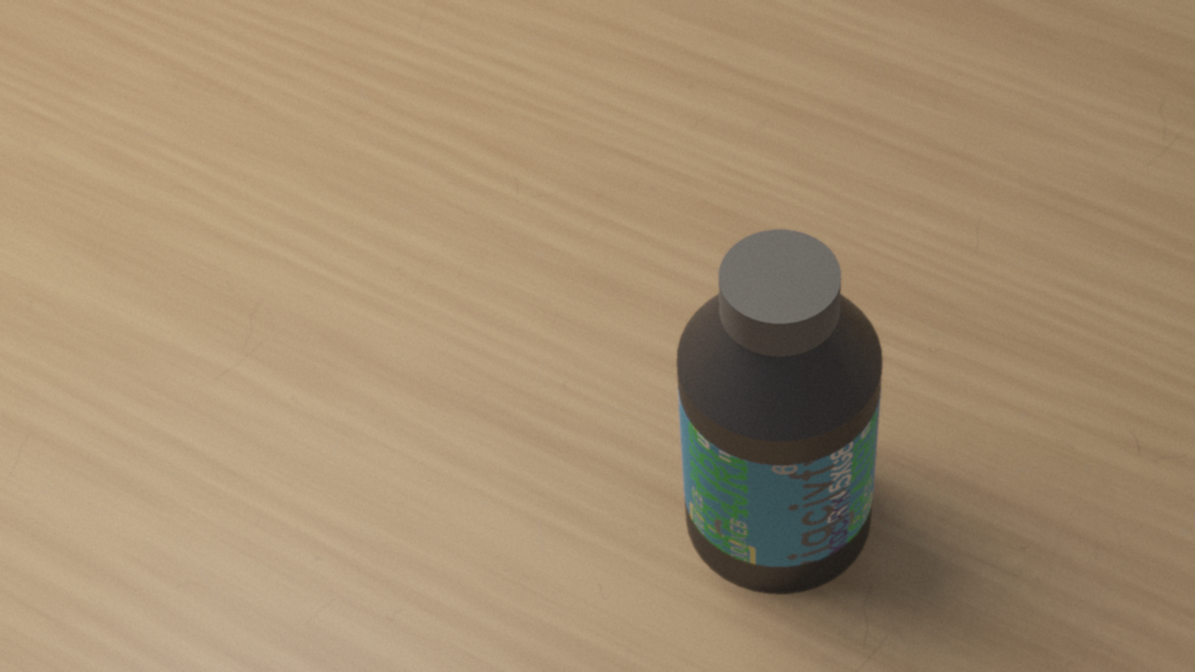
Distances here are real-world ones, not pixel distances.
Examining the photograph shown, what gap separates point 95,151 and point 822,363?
303 mm

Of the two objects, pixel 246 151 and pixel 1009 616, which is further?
pixel 246 151

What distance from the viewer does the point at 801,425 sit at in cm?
49.2

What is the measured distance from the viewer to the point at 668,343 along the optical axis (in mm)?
610

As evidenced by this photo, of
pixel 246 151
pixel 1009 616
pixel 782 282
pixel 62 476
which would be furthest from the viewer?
pixel 246 151

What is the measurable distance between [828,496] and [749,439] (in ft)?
0.117

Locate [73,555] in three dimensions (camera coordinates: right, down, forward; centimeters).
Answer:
(-15.2, 6.4, 57.6)

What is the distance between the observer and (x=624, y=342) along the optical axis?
61.1 centimetres

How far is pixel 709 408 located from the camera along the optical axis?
49.9cm

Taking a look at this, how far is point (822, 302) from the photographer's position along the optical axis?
1.568ft

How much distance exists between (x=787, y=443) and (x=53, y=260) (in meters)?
0.277

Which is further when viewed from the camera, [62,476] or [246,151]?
[246,151]

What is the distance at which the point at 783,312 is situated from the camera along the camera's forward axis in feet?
1.565

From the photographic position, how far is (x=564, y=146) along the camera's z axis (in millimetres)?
664

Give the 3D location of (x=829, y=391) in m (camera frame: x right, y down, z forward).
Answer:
(0.058, 0.014, 0.492)

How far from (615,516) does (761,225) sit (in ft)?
0.389

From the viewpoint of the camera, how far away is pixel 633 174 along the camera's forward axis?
2.145ft

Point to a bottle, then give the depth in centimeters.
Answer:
(779,417), 49.2 centimeters
